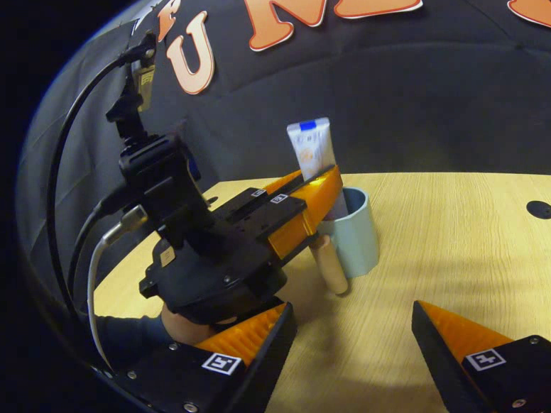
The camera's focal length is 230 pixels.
Prompt: Give me the range from the camera to point (464, 87).
Response: ~22.2 centimetres

Prompt: Tell me the distance between the camera and point (417, 118).
Response: ~32.0 centimetres

Prompt: How far back from the lens is point (347, 118)?
Response: ~41.1 centimetres

Prompt: Can you see whether point (349, 380) or point (298, 294) is farther from the camera?
Response: Point (298, 294)

Prompt: Is point (513, 103) nearer the camera than point (202, 186), or is it the reverse?
Response: Point (513, 103)

